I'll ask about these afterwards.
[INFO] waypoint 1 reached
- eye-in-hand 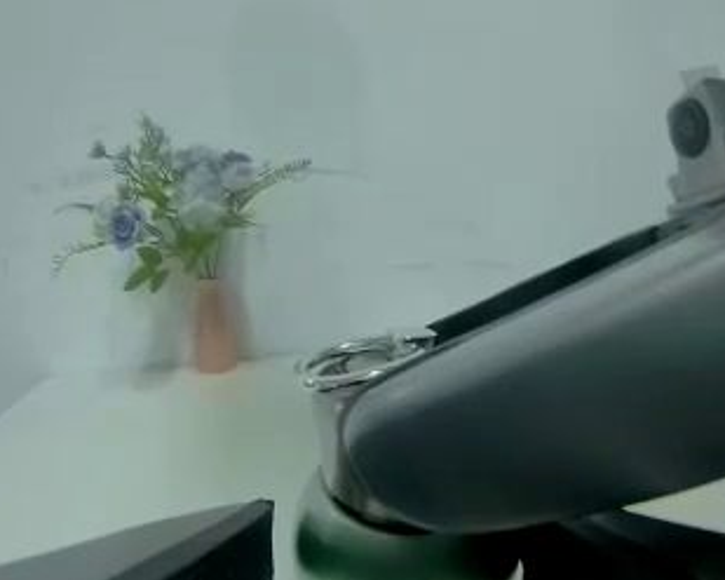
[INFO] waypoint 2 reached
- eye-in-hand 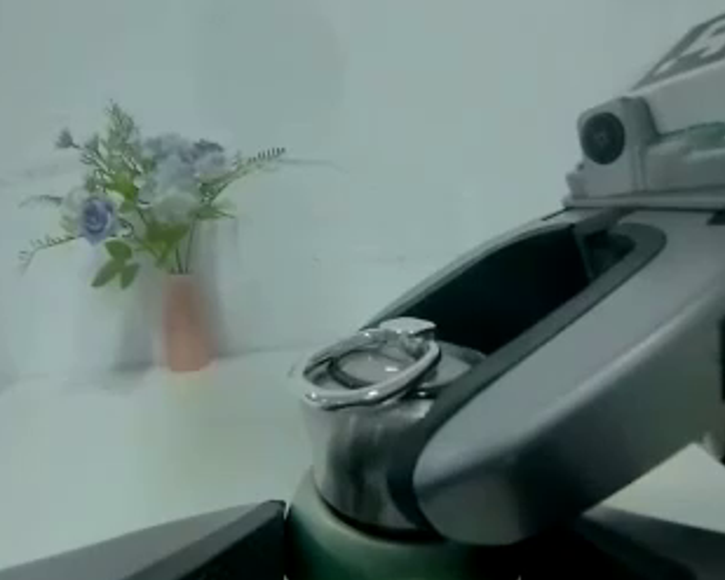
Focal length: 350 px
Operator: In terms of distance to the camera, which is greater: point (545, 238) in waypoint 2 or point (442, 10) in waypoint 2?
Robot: point (442, 10) in waypoint 2
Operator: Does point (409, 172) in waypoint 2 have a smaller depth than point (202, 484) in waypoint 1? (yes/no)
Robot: no
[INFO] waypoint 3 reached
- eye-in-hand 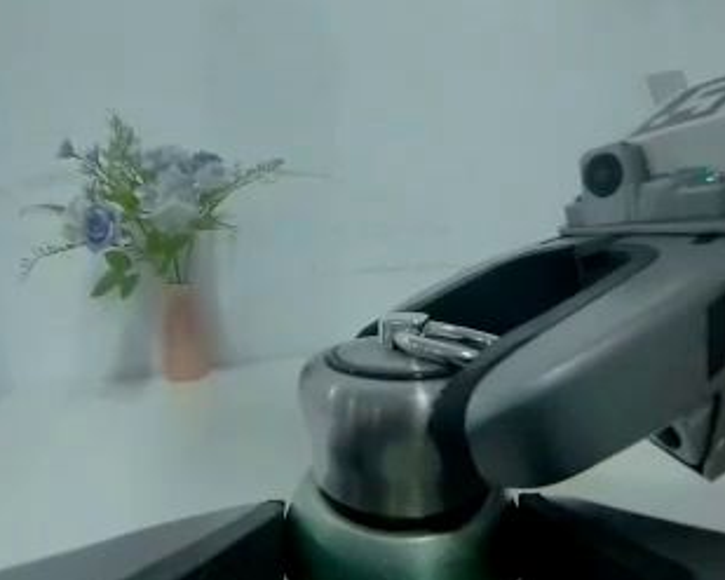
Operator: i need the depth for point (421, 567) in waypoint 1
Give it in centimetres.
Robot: 7.8
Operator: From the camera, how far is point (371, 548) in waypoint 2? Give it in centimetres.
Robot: 7.8
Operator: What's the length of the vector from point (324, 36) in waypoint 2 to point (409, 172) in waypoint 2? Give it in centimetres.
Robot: 26.4
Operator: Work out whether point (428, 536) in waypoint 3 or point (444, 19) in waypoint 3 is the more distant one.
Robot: point (444, 19) in waypoint 3
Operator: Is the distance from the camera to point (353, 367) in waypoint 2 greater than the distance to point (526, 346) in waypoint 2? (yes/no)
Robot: yes
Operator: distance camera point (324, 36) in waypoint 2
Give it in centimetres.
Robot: 51.7
